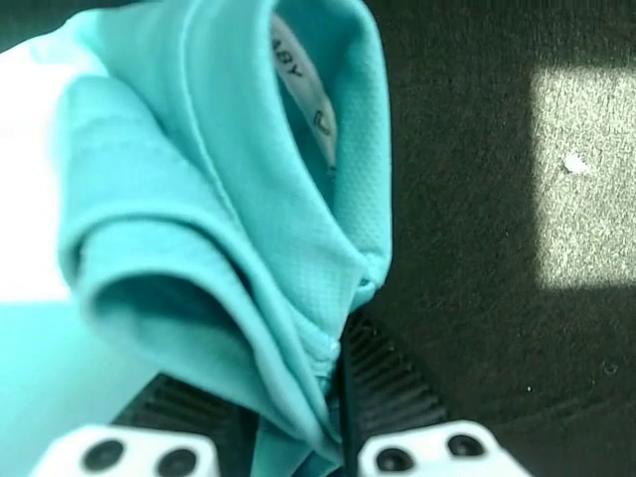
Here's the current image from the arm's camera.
The picture puts the spot at pixel (144,438) at a depth of three inches.
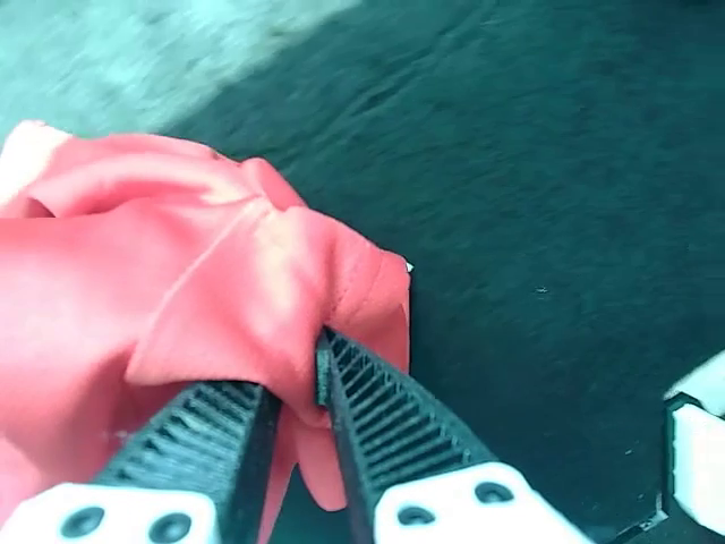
The picture puts the spot at pixel (75,49) at a depth of ten inches.
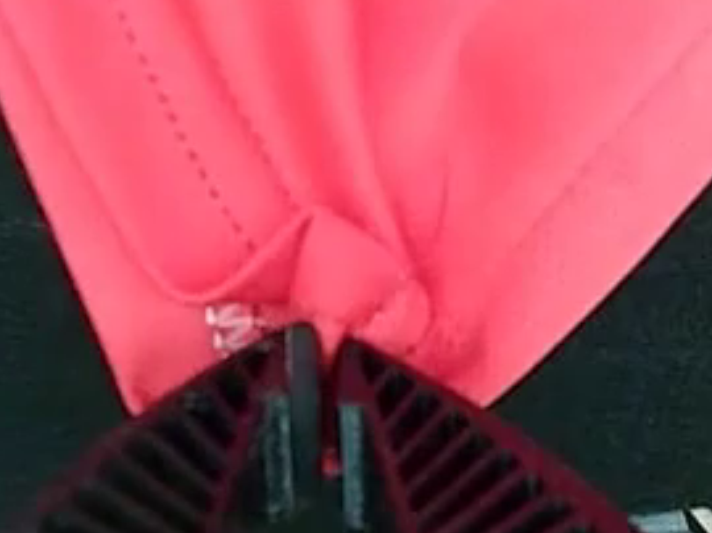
The picture puts the spot at pixel (708,412) at a depth of eight inches.
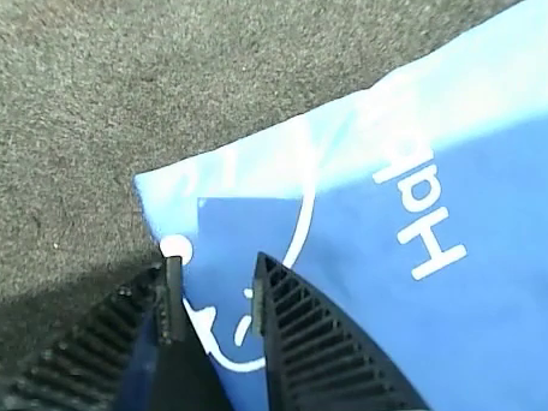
The picture puts the blue shirt @ (429,159) at a depth of seven inches.
